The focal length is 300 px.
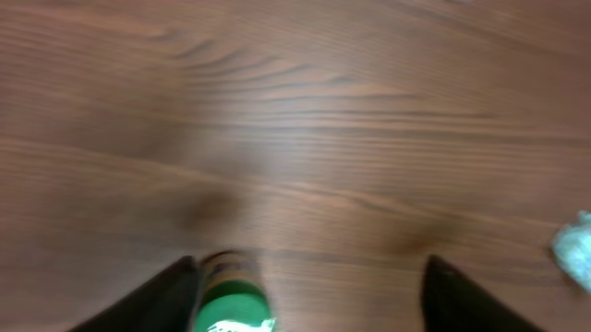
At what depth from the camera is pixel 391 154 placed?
0.332 metres

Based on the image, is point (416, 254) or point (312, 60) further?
point (416, 254)

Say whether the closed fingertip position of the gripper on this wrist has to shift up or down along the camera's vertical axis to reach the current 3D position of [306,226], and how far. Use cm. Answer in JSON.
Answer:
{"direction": "down", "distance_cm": 2.9}

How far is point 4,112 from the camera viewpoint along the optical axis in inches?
9.72

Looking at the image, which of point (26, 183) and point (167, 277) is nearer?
point (167, 277)

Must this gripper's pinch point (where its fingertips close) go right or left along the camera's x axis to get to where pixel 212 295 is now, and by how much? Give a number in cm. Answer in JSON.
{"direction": "left", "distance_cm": 6.3}

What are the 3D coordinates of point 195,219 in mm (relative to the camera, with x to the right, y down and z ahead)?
(-99, 51, 291)

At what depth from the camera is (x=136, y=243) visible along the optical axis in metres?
0.281

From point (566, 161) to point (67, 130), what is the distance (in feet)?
1.876

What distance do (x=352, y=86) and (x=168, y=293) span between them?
0.918 feet

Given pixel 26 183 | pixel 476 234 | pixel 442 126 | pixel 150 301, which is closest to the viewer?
pixel 150 301

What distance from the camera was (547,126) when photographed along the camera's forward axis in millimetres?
378

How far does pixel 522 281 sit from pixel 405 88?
0.308 meters

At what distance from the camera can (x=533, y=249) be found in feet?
1.295

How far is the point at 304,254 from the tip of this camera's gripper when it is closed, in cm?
23.4

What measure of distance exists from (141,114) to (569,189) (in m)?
0.528

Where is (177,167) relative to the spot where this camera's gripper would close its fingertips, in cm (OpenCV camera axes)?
(-11.2, -3.3, 18.7)

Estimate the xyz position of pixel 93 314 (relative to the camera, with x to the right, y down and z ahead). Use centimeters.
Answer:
(-19.2, 13.9, 28.0)

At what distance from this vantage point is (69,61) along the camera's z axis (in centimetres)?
25.3

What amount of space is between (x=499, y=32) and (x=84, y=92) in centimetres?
44.0

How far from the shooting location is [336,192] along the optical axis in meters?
0.322

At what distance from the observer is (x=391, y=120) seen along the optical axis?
1.074 feet

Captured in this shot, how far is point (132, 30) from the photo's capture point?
0.262 meters

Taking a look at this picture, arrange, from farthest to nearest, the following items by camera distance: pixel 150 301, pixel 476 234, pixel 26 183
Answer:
pixel 476 234, pixel 26 183, pixel 150 301

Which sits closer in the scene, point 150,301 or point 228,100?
point 150,301

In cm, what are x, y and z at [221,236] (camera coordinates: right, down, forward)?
(-7.6, 6.9, 29.9)

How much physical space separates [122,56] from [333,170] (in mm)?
225
